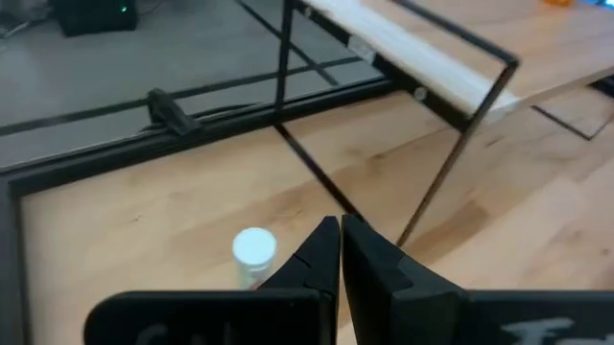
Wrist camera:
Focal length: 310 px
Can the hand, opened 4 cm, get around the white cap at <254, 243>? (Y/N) Y
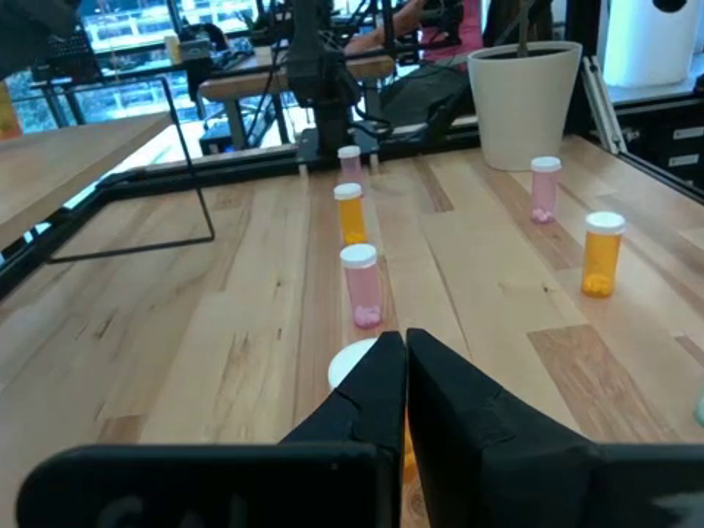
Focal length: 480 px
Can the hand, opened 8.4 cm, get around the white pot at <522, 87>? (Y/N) N
